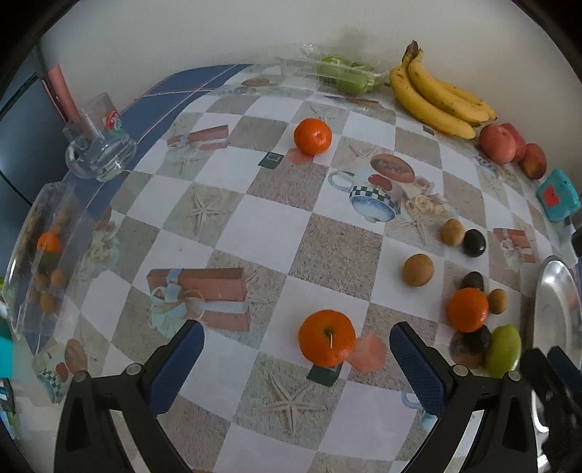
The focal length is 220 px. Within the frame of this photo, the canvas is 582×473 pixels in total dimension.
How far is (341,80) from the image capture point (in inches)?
10.74

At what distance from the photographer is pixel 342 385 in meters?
0.139

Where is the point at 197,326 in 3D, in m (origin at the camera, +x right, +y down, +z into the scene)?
(-0.047, 0.034, 0.096)

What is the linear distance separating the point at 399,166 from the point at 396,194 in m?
0.046

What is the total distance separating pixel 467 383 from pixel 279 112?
327mm

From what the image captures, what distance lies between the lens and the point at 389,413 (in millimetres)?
128

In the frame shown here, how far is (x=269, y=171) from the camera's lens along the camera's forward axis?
21.9cm

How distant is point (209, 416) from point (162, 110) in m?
0.473

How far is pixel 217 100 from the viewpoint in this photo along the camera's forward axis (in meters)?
0.276

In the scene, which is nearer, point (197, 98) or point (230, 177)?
point (230, 177)

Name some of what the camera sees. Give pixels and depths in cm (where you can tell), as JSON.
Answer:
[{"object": "clear box", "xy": [40, 255]}, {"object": "glass mug", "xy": [100, 151]}, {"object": "orange tangerine", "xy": [326, 337], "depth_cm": 12.7}]

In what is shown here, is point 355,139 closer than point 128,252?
No

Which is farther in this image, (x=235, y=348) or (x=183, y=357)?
(x=235, y=348)

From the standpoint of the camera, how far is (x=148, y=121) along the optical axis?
0.287 m

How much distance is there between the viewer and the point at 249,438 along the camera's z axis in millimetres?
123

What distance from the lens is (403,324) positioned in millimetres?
95

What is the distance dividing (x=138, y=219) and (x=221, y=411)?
205 mm

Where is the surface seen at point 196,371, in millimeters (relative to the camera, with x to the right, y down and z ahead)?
(-75, 88, 143)
